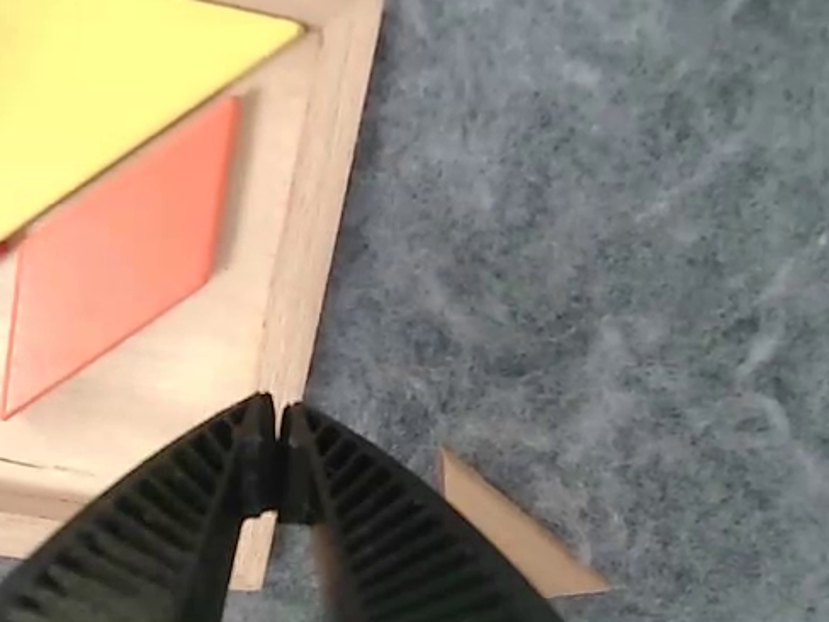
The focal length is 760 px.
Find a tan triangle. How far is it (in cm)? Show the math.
Position in the image: (524, 536)
Opposite edges: (438, 468), (582, 594)
Size in the image = √((582 − 438)² + (594 − 468)²) = 191 px
True size ≈ 4.1 cm
Depth = focal length × true size ÷ size in the image = 760 × 4.1 ÷ 191 = 16.3 cm
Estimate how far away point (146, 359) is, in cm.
15.7
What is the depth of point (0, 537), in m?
0.156
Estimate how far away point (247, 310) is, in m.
0.156
